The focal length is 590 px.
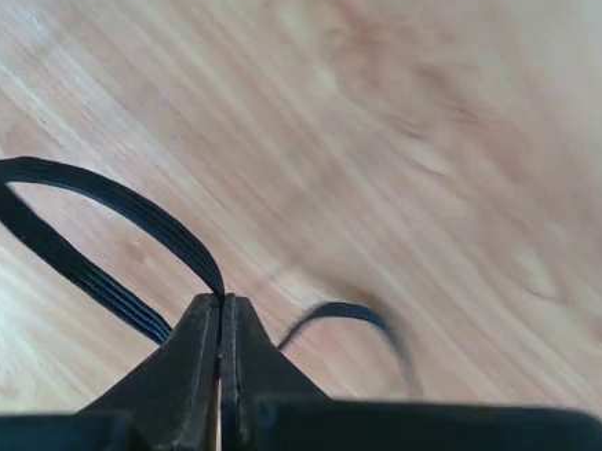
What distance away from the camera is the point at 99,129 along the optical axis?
7.22 inches

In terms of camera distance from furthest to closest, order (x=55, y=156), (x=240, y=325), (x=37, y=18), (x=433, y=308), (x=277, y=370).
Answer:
(x=433, y=308)
(x=55, y=156)
(x=37, y=18)
(x=240, y=325)
(x=277, y=370)

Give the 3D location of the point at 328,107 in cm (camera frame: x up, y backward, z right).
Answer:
(3.7, -18.9, 0.8)

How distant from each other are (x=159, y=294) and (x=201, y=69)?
0.085 metres

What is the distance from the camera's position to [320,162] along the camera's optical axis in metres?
0.197

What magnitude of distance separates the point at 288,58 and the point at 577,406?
19.1 centimetres

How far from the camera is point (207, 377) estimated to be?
9.0 cm

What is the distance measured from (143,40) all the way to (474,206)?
4.79 inches

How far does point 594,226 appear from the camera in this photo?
219 millimetres

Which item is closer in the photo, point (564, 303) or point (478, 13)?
point (478, 13)

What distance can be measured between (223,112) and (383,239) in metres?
0.072

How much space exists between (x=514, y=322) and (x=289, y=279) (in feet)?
0.290

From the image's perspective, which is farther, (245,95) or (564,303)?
(564,303)

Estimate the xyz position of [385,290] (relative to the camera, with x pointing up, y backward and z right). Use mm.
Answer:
(-24, -224, 30)

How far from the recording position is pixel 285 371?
9.4 centimetres

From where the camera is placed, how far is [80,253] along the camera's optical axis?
0.204 meters

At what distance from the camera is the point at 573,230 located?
0.720 ft

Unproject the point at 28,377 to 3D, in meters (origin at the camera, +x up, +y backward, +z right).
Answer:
(-0.063, -0.228, -0.112)

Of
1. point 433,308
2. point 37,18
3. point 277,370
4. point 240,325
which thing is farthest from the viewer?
point 433,308

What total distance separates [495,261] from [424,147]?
2.11 inches

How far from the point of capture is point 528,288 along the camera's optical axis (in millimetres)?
229

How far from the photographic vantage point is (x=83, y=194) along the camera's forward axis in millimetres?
193
